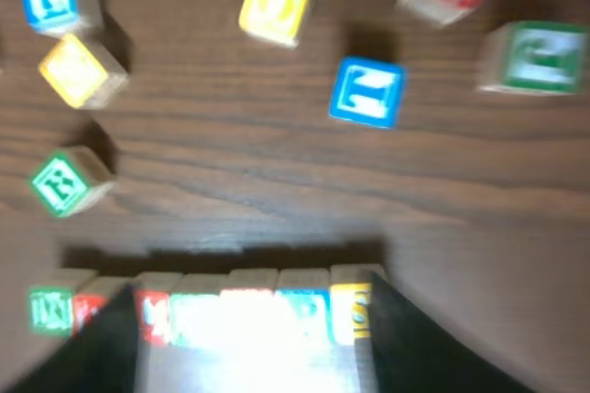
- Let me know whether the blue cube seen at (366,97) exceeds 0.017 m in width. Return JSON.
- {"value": true}
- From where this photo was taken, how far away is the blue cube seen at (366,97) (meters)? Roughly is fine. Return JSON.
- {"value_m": 0.21}
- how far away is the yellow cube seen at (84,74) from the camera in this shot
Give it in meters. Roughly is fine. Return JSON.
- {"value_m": 0.23}
